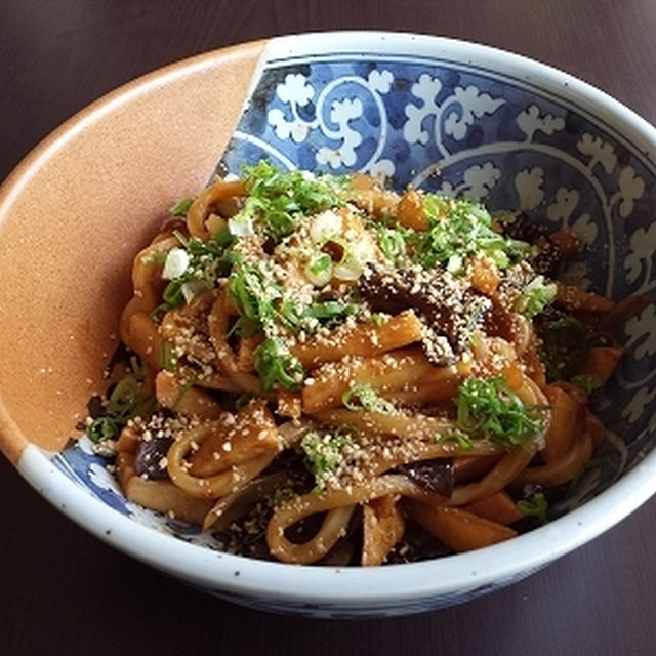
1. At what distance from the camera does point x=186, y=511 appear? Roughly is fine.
About 42 centimeters.
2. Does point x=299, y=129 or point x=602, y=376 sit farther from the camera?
Point x=299, y=129.
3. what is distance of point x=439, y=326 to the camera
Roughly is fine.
About 42 centimeters.
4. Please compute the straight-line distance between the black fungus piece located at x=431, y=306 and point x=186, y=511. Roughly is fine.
About 9 centimeters.
